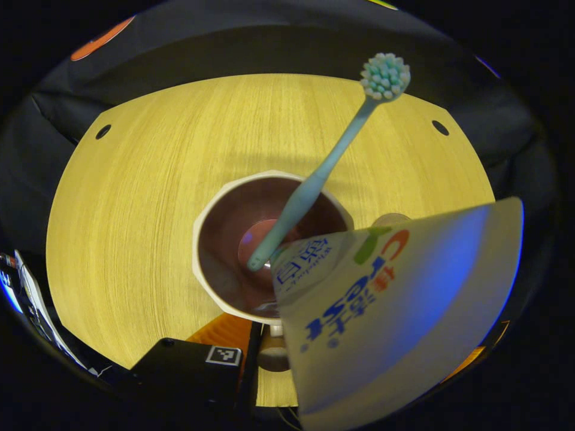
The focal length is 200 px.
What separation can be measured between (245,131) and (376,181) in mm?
221

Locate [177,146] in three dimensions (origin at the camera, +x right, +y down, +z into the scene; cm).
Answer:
(-17.9, -13.0, 26.0)

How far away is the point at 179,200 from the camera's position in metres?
0.237

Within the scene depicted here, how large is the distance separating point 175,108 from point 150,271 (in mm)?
341

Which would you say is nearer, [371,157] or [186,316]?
[186,316]

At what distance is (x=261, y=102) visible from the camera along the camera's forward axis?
285 mm

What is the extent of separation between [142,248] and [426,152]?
535 mm

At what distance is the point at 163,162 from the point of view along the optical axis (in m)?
0.250

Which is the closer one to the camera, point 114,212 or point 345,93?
point 114,212

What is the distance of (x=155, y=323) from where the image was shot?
0.189 metres

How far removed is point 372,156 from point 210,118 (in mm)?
282

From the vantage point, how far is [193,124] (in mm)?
271

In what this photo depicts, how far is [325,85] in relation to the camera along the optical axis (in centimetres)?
30.9

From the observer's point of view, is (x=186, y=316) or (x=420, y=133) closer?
(x=186, y=316)

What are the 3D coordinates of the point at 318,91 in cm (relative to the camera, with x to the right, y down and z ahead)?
(6.5, -27.8, 30.2)

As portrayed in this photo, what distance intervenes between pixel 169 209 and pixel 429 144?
50.1cm

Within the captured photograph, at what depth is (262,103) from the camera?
285mm

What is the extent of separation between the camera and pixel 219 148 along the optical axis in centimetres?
26.3

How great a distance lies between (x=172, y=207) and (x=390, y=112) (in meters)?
0.449

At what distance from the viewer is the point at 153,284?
0.672ft

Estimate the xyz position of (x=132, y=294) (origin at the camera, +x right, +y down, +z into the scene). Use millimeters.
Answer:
(-236, 137, 196)
